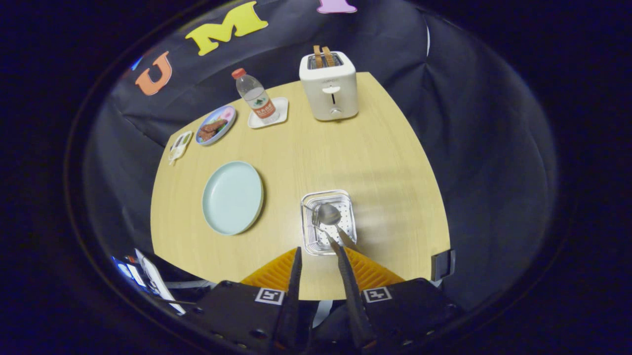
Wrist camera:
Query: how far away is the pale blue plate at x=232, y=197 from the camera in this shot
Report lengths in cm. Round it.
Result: 37
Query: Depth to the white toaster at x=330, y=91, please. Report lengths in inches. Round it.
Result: 12
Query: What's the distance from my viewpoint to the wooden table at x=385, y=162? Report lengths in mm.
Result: 345
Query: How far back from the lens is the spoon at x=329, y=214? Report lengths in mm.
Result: 276
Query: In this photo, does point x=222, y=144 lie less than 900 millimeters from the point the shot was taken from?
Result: Yes
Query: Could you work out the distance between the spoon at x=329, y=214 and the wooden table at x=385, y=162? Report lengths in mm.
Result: 190
